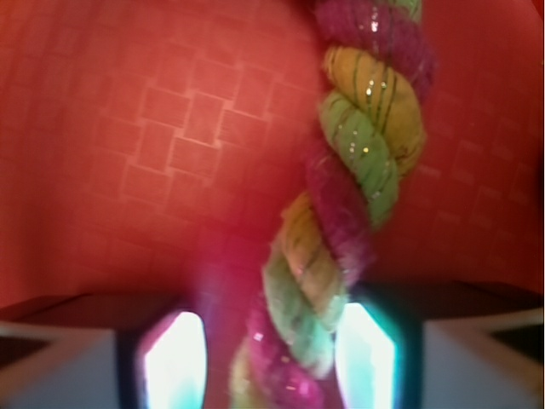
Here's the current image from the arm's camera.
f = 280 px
| the spot at pixel x=209, y=260 z distance from camera | 6.2 cm |
| the spot at pixel x=202, y=233 distance from lens | 6.1 cm |
| the spot at pixel x=348, y=75 z-depth | 4.9 cm |
| Euclidean the spot at pixel x=71, y=222–the spot at pixel x=334, y=233 | 5.7 cm |
| 3D dist the spot at pixel x=180, y=150 to the spot at pixel x=348, y=75 | 3.6 cm |
| the spot at pixel x=71, y=222 z-depth | 6.1 cm |
| the spot at pixel x=248, y=271 z-depth | 6.2 cm |
